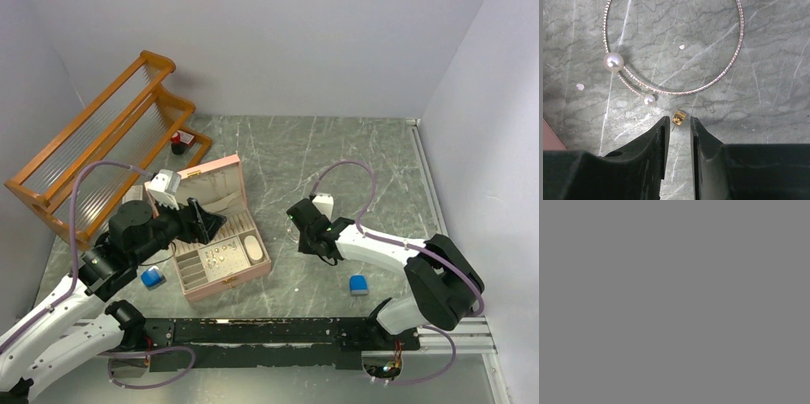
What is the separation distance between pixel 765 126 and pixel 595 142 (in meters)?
0.16

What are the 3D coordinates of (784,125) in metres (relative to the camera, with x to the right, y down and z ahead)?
(0.095, 0.023, 0.154)

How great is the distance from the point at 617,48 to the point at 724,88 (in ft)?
0.31

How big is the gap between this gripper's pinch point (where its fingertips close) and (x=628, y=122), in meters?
0.05

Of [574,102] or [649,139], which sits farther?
[574,102]

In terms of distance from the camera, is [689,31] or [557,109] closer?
[689,31]

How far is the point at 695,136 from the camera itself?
100 mm

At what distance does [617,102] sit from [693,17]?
0.10 metres

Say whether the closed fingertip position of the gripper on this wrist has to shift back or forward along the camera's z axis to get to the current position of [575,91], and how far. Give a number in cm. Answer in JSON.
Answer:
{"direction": "forward", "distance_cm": 1.9}

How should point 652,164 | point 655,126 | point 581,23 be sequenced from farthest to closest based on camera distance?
point 581,23 > point 655,126 > point 652,164

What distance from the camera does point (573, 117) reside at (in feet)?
0.58

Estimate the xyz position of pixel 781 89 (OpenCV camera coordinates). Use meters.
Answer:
(0.087, -0.009, 0.145)

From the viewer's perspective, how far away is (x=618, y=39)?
0.491 ft

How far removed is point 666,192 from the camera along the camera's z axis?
191mm

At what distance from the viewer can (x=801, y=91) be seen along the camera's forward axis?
0.14m

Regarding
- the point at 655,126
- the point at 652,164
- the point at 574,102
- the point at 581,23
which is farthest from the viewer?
the point at 574,102

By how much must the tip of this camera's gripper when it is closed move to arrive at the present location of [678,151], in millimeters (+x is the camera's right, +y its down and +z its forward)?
(-1, 32, 25)

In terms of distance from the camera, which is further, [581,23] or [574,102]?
[574,102]

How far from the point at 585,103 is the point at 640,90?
0.05 metres

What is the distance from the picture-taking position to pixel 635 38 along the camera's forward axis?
148 mm

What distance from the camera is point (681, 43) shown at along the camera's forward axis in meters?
0.14

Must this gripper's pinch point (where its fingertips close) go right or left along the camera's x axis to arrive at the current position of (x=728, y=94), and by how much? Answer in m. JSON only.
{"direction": "right", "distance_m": 0.042}

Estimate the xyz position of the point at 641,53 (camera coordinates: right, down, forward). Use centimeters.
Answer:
(-2.9, -3.9, 15.1)

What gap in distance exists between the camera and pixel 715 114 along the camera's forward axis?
159 mm

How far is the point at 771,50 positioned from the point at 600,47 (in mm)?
139

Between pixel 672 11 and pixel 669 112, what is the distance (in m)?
0.08

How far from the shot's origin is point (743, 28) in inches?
5.33
